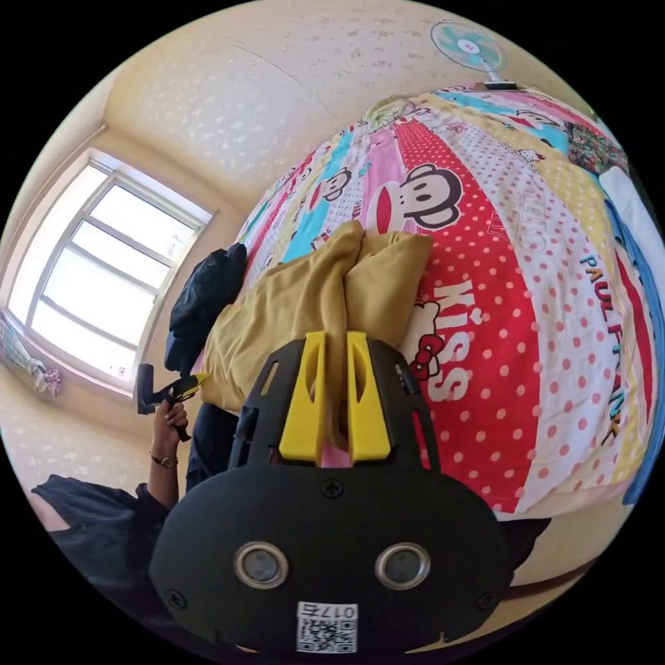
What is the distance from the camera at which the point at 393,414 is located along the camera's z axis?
0.231ft

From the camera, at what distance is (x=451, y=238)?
0.19 meters

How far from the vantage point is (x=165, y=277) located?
132.9 cm

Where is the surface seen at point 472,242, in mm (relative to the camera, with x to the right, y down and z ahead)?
(155, -108, 166)

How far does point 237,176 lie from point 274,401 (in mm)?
2099

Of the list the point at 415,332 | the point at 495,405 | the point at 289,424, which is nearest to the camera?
the point at 289,424

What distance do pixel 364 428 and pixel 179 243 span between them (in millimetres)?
2254

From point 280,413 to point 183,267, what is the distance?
186.8 cm

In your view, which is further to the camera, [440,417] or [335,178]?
[335,178]

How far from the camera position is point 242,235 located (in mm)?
1124

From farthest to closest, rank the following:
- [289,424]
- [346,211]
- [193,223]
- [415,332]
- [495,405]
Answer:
[193,223] > [346,211] > [415,332] > [495,405] > [289,424]

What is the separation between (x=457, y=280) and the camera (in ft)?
0.53

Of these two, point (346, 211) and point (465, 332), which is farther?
point (346, 211)

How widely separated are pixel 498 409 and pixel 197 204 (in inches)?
89.35

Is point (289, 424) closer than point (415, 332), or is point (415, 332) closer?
point (289, 424)

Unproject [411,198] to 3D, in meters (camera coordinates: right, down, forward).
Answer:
(0.130, -0.231, 0.255)

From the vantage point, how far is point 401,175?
0.30 metres

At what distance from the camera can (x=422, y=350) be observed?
6.34 inches

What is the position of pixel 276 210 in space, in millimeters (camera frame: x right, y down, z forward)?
(-264, -609, 779)

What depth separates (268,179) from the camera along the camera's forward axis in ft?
4.28

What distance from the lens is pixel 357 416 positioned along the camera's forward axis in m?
0.07

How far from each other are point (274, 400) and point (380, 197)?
404mm

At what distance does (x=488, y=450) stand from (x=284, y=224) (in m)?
0.75
